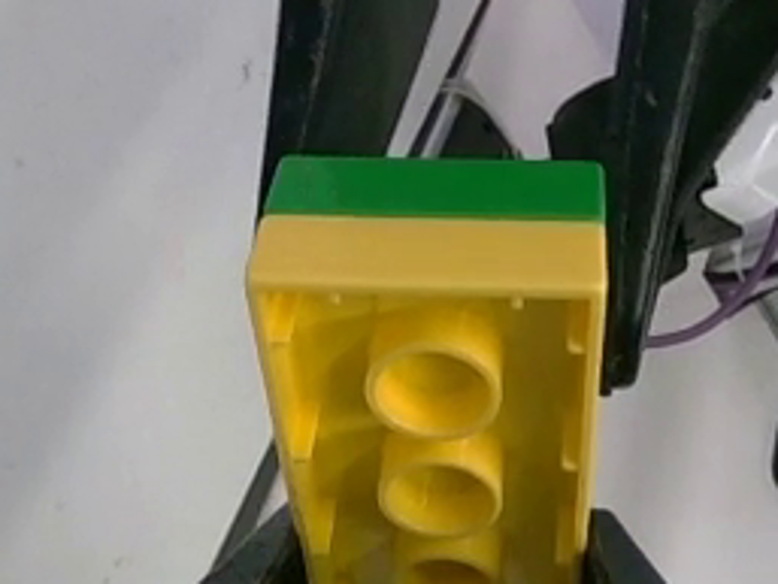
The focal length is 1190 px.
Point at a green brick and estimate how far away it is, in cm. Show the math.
Pixel: (313, 183)
Edges: (274, 184), (604, 192)
Size in the image = √((604 − 274)² + (192 − 184)²) = 330 px
Actual size ≈ 2.9 cm
Distance = focal length × actual size ÷ size in the image = 1190 × 2.9 ÷ 330 = 10.5 cm
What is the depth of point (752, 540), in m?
0.85
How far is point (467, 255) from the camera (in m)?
0.10
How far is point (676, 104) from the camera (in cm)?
11.5
